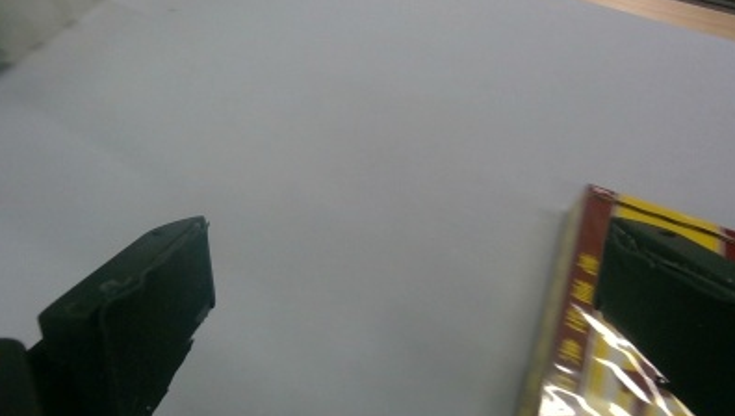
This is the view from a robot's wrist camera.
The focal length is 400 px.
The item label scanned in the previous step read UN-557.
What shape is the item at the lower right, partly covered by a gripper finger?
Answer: Rectangular, like a box
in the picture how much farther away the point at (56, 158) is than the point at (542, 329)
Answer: 0.058 m
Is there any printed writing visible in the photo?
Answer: Yes, there is printed writing visible.
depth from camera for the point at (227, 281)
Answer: 0.171 m
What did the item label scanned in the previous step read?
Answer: The scanned label read UN-557.
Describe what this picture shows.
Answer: Two dark gripper fingers reach over a pale surface, with a shiny wrapped package partly hidden behind the right-hand finger.
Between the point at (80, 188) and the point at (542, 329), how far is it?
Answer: 0.219 m
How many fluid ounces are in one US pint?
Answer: 16 fluid ounces
